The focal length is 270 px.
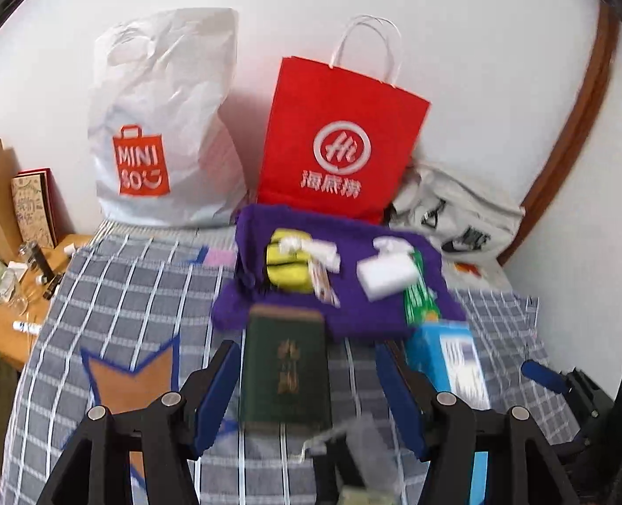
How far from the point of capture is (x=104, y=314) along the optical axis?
0.840ft

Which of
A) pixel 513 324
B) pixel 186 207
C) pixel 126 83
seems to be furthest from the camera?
pixel 513 324

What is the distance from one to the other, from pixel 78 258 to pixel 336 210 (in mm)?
425

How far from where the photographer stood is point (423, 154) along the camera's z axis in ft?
1.704

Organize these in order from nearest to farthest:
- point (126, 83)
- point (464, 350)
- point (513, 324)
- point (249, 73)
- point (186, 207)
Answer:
point (126, 83) < point (464, 350) < point (186, 207) < point (249, 73) < point (513, 324)

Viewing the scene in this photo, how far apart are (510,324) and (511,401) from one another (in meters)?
0.195

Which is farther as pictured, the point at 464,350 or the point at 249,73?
the point at 249,73

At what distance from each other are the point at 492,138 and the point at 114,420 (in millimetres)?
726

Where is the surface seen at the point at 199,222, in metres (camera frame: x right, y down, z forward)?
(-0.167, -0.048, 0.383)

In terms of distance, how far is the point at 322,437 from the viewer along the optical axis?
23.0 cm

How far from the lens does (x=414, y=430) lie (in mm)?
65

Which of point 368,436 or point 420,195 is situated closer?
point 368,436

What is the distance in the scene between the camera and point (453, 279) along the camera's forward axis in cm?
49.1

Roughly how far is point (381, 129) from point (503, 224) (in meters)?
0.366

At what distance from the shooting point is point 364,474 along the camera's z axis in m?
0.206

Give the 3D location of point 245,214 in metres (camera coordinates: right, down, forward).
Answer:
(-0.098, -0.058, 0.399)

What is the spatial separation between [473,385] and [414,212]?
1.090 feet

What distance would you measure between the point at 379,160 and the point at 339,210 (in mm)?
111

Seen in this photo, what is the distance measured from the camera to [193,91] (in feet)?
0.809

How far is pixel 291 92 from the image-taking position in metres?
0.324

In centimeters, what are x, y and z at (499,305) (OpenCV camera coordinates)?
(41.1, 10.5, 47.5)

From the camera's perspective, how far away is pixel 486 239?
49.1cm

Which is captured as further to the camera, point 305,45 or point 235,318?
point 305,45
